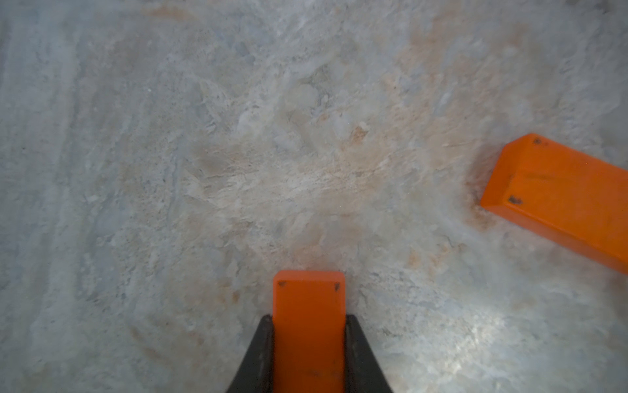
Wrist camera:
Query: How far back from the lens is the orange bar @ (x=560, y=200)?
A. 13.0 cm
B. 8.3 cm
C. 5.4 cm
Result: B
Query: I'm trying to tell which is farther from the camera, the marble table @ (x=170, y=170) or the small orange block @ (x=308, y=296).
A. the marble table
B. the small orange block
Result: A
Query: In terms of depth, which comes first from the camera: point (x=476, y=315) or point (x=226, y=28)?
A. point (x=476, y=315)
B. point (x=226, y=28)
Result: A
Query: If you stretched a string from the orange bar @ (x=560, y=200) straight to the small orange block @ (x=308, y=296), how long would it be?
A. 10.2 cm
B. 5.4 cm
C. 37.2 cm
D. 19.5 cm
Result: A
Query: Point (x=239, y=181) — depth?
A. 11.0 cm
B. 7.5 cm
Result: A
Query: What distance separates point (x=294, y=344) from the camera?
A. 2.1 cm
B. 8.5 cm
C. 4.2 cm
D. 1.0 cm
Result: B
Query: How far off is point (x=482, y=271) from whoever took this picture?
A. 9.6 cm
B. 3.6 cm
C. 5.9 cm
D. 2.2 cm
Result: A
